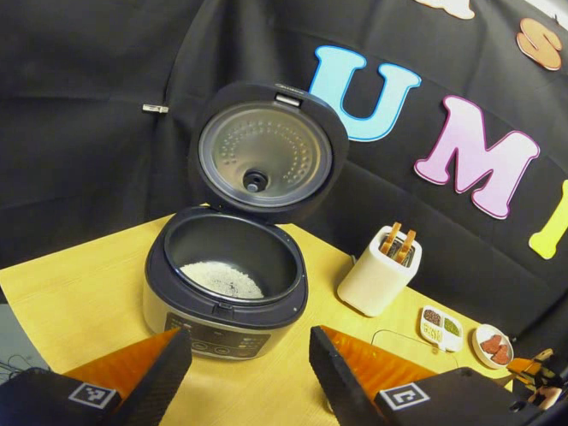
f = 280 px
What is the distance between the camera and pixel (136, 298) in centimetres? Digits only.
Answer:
40
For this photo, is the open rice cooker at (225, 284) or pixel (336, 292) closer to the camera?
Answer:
open rice cooker at (225, 284)
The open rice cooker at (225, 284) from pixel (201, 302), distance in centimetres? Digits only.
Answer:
16
